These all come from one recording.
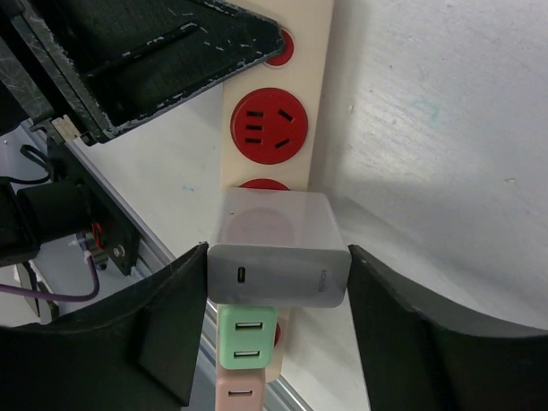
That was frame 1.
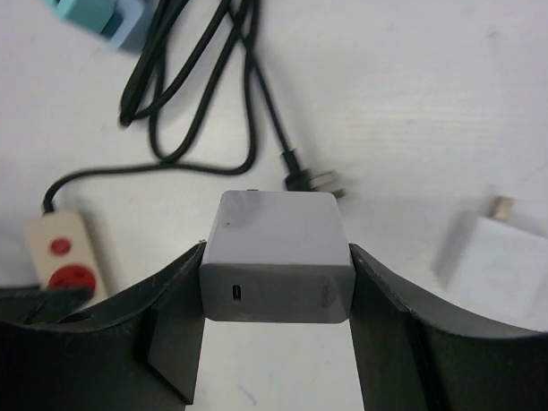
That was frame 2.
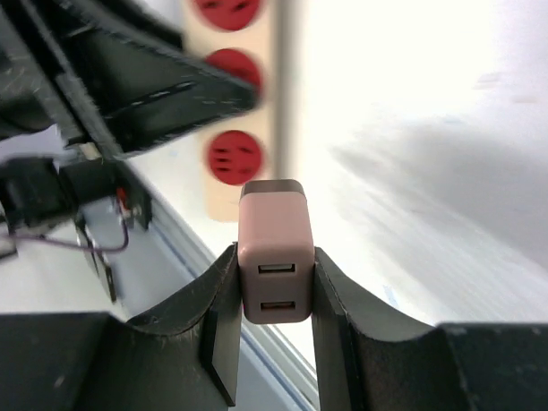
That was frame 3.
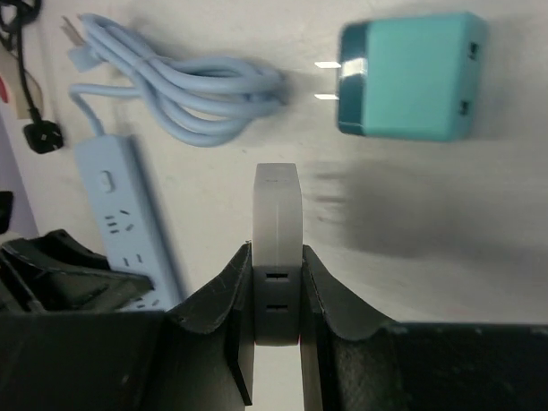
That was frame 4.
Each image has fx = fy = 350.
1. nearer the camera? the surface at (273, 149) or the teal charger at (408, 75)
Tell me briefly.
Closer: the teal charger at (408, 75)
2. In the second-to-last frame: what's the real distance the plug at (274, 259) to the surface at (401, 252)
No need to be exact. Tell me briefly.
My estimate is 109 mm.
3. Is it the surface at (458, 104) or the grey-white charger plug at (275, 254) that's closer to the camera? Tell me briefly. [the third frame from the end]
The grey-white charger plug at (275, 254) is closer.
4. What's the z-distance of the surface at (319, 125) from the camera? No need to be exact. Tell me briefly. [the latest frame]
The camera is 194 mm from the surface at (319, 125).
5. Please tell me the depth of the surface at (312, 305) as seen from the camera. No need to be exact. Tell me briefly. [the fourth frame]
It's 84 mm away.
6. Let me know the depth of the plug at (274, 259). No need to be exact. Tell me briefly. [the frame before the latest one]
Somewhere near 118 mm.
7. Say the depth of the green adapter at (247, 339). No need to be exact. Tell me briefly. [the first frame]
Depth: 162 mm.
